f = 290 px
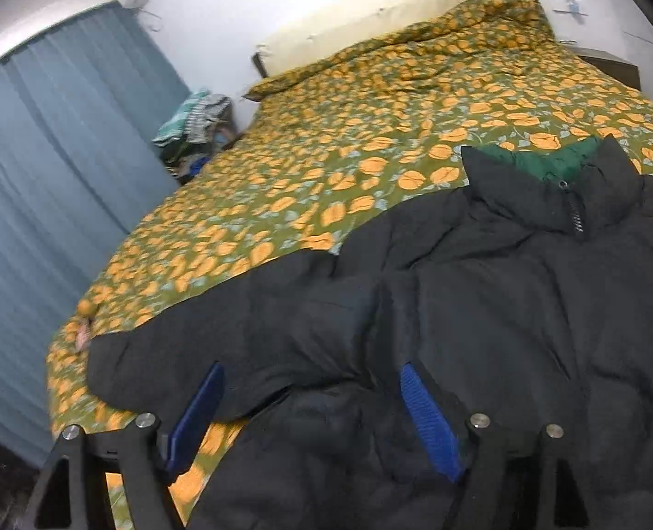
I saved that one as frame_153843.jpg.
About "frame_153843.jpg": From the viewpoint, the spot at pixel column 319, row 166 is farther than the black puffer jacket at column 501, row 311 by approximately 39.2 cm.
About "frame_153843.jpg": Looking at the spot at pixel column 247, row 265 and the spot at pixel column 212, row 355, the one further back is the spot at pixel column 247, row 265.
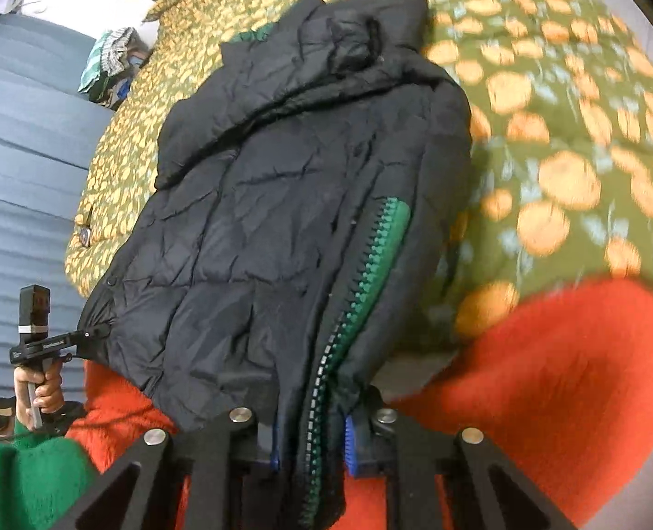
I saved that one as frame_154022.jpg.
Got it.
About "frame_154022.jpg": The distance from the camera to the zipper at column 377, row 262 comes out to 9.6 cm.
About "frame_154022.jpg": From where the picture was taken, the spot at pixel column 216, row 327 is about 19.4 cm away.
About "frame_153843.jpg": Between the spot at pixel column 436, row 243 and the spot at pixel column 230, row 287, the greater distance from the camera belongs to the spot at pixel column 230, row 287.
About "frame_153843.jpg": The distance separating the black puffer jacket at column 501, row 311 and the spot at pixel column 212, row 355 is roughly 26.3 cm.
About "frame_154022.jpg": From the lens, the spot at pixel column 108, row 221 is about 64.1 cm away.
